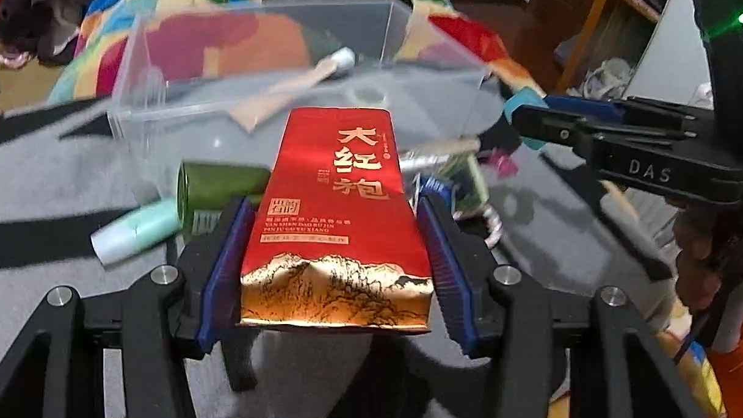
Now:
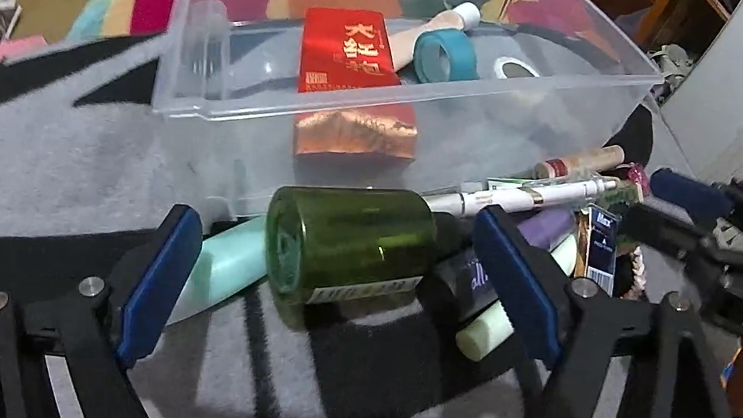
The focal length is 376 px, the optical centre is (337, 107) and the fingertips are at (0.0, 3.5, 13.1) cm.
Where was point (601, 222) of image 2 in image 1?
[431, 186]
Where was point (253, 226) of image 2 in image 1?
[171, 198]
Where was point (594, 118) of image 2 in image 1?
[442, 112]
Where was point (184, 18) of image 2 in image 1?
[126, 76]
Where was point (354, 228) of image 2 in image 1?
[216, 174]
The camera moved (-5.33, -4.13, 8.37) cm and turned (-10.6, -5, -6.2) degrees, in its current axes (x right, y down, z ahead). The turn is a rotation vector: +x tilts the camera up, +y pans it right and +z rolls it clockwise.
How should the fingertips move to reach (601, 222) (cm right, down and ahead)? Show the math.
Match in image 1: (431, 186)
Lens distortion: too large to triangulate
Estimated depth ≈ 14.5 cm
Right of the camera ≈ 13.0 cm
Down from the camera ≈ 5.7 cm
From the fingertips = (right, down, depth) - fingertips = (13.0, 5.7, 14.5) - (0.0, 3.5, 13.1) = (13.0, 2.2, 1.4) cm
Would the fingertips close on that exact spot? no
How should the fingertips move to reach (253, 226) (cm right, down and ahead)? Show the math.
Match in image 1: (171, 198)
Lens distortion: significant, but it mostly cancels in the depth
Without the rotation = (171, 198) rotated by (10.6, 5, 6.2) degrees = (207, 109)
Shift in y = 109 - 226 = -117 px
Pixels from centre = 109 - 107 = 2 px
Depth = (focal length · move down - pixels from centre · move ahead) / shift = (376 · (-4.13) - 2 · 8.37) / (-117) = (-1552.88 - 16.74) / (-117) = -1569.62 / (-117) = 13.4 cm
Right of the camera ≈ -3.2 cm
Down from the camera ≈ 4.5 cm
From the fingertips = (right, down, depth) - fingertips = (-3.2, 4.5, 13.4) - (0.0, 3.5, 13.1) = (-3.2, 1.0, 0.3) cm
Would the fingertips close on that exact spot? maybe
